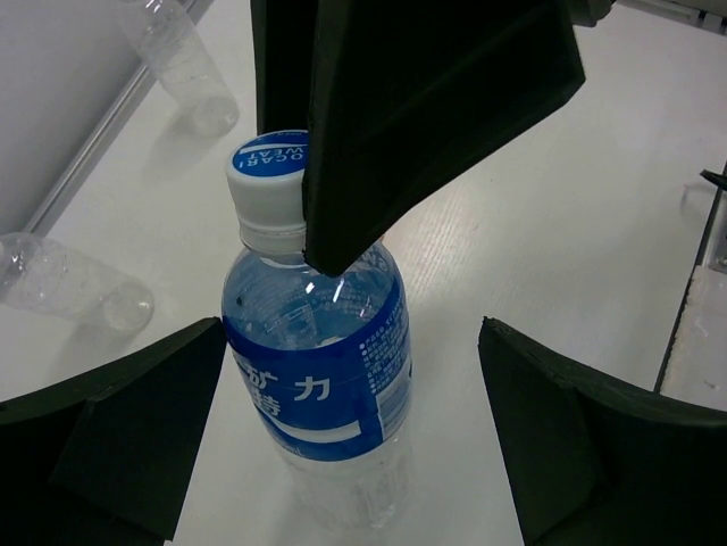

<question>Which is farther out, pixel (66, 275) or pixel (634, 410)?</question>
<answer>pixel (66, 275)</answer>
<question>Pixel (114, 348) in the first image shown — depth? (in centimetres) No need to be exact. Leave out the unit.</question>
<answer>49</answer>
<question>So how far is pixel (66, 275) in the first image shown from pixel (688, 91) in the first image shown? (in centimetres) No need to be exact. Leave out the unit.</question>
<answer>71</answer>
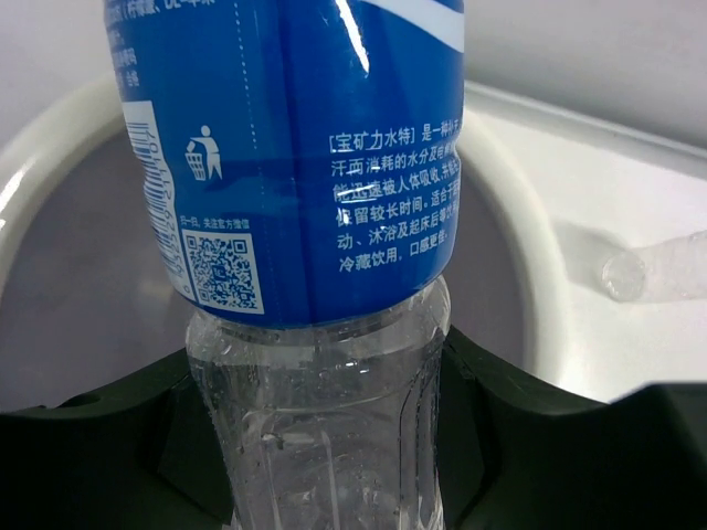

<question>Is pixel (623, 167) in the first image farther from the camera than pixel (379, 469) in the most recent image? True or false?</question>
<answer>True.</answer>
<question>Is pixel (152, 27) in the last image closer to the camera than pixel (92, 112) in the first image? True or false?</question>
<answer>True.</answer>
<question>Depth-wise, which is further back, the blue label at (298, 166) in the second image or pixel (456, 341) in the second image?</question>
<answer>pixel (456, 341) in the second image</answer>
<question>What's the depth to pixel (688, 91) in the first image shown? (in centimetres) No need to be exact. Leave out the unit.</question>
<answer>54</answer>
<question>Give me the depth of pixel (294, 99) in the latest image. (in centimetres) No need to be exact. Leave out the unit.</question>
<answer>7</answer>
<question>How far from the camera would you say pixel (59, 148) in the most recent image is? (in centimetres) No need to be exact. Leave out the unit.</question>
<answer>17</answer>
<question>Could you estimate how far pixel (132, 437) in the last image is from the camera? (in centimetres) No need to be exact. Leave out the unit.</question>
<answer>6</answer>
